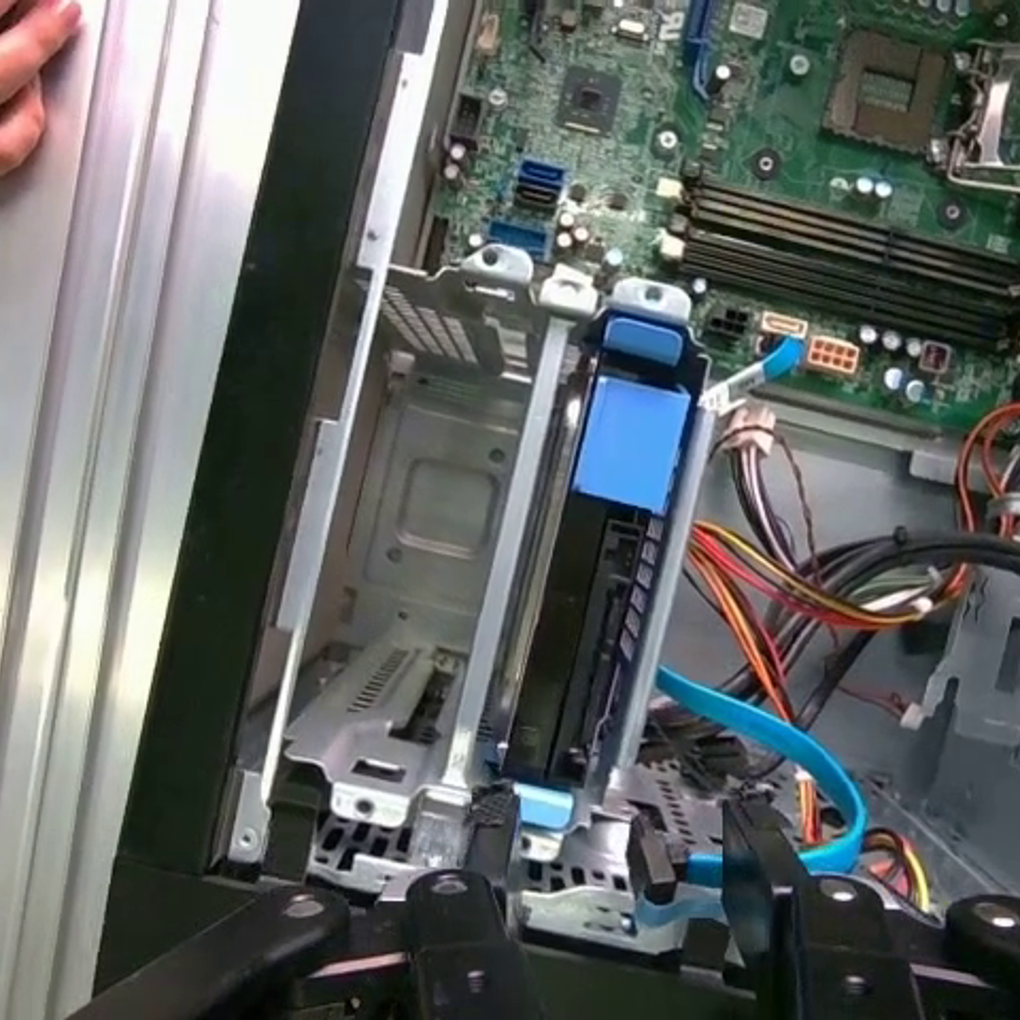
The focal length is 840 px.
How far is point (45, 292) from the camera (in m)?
0.338
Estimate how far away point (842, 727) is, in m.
0.348
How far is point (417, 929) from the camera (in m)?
0.098
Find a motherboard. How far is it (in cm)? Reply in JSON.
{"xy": [738, 149], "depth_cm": 32.2}
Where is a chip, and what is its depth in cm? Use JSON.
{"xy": [889, 79], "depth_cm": 32.1}
